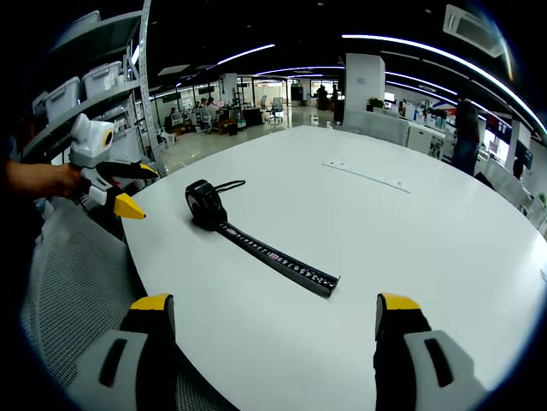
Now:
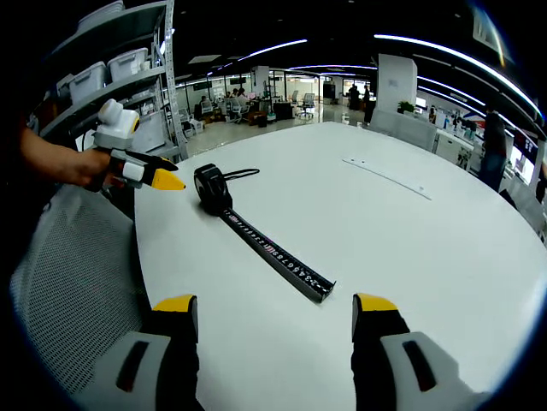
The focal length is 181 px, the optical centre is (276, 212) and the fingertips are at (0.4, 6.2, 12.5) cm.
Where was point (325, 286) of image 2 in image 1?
[331, 281]
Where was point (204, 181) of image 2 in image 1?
[199, 198]
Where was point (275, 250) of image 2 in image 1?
[279, 256]
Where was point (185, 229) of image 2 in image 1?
[183, 246]
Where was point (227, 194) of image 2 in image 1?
[222, 208]
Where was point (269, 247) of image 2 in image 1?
[272, 254]
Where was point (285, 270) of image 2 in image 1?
[292, 273]
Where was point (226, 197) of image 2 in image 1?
[220, 211]
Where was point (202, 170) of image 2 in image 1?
[194, 187]
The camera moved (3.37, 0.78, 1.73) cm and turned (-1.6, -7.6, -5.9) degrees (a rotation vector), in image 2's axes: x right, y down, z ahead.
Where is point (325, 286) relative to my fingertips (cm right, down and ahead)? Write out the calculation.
In image 1: (331, 281)
Lens distortion: small
With the camera's turn undone = (331, 281) rotated by (1.6, 7.6, 5.9) degrees = (350, 285)
Disparity in x = 350 − 325 = 25 px
Pixels from centre = 350 − 276 = 74 px
Depth = (focal length × move right − pixels from centre × move ahead) / disparity = (181 × 3.37 − 74 × 1.73) / 25 = (609.97 − 128.02) / 25 = 481.95 / 25 = 19.3 cm
Right of the camera ≈ 5.6 cm
Down from the camera ≈ 8.6 cm
From the fingertips = (right, down, depth) − fingertips = (5.6, 8.6, 19.3) − (0.4, 6.2, 12.5) = (5.2, 2.4, 6.8) cm
Is that point where the fingertips would close? no
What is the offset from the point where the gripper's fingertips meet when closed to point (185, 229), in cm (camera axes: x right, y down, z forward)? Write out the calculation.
In image 1: (183, 246)
Lens distortion: significant, but it mostly cancels in the depth
With the camera's turn undone = (183, 246) rotated by (1.6, 7.6, 5.9) degrees = (209, 231)
Disparity in x = 209 − 185 = 24 px
Pixels from centre = 209 − 276 = -67 px
Depth = (focal length × move right − pixels from centre × move ahead) / disparity = (181 × 3.37 − (-67) × 1.73) / 24 = (609.97 − (-115.91)) / 24 = 725.88 / 24 = 30.2 cm
Right of the camera ≈ -16.9 cm
Down from the camera ≈ 3.1 cm
From the fingertips = (right, down, depth) − fingertips = (-16.9, 3.1, 30.2) − (0.4, 6.2, 12.5) = (-17.3, -3.1, 17.7) cm
Is that point where the fingertips would close? no
